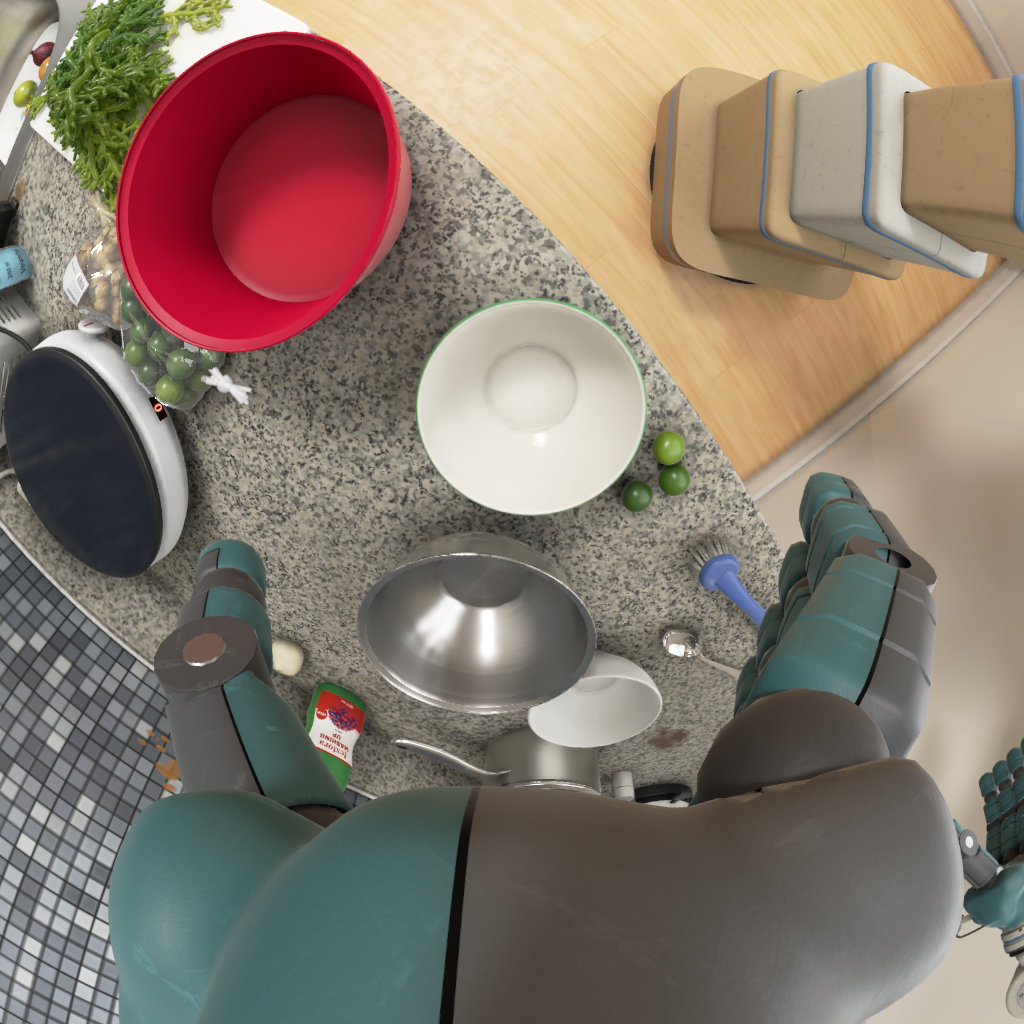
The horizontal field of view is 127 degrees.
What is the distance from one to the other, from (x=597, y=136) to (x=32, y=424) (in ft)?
3.978

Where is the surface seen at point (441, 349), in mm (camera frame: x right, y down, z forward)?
(-43, -100, 269)

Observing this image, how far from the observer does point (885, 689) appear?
0.043 m

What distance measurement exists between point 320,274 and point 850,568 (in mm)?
358

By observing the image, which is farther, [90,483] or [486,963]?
[90,483]

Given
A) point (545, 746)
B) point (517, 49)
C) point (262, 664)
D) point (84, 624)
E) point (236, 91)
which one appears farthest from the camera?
point (517, 49)

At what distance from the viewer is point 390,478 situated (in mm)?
391

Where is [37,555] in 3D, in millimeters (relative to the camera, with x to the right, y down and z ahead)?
(-569, 52, 340)

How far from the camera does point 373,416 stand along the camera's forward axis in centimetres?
36.0

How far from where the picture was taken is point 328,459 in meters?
0.382

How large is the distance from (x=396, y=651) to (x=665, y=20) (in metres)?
1.469

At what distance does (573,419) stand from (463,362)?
94 millimetres

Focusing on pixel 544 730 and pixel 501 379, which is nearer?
pixel 501 379

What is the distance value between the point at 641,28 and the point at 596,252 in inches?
26.26

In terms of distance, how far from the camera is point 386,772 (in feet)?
1.931

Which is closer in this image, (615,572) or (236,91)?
(236,91)

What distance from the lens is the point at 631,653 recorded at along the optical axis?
0.509 meters

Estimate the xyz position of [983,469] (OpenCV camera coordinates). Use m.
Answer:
(1.137, -0.103, 0.691)

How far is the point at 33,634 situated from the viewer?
30.4 cm

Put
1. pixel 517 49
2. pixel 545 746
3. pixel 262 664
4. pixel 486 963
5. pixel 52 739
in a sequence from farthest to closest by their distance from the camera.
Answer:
1. pixel 517 49
2. pixel 545 746
3. pixel 52 739
4. pixel 262 664
5. pixel 486 963

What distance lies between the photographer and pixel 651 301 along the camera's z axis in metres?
1.071

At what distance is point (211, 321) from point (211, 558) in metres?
0.195

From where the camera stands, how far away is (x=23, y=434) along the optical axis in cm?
28.5
